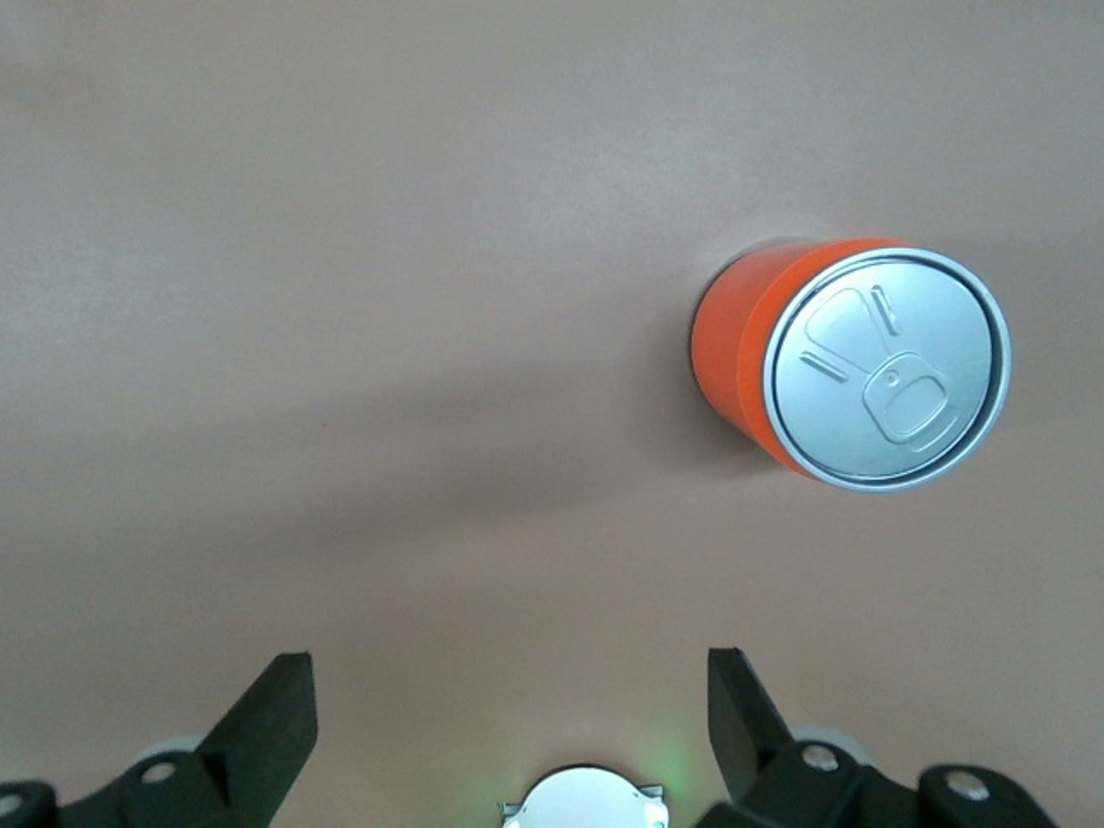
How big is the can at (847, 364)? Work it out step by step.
Physical size ~ 23.9 cm
Edge pixels: (692, 364), (1009, 364)
Apparent size = 1009 - 692 = 317 px
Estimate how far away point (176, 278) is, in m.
0.624
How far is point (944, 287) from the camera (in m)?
0.423
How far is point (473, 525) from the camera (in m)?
0.678
